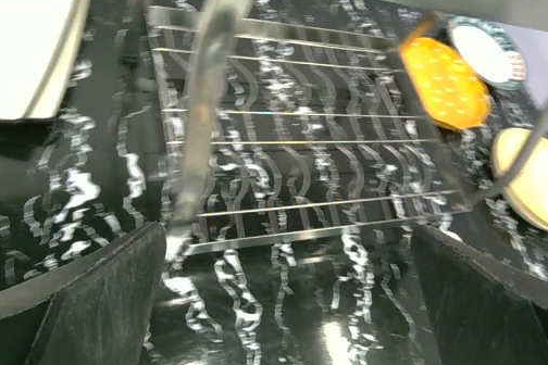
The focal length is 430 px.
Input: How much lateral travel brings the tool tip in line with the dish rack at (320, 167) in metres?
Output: right: 0.032 m
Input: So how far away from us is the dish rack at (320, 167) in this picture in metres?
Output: 0.566 m
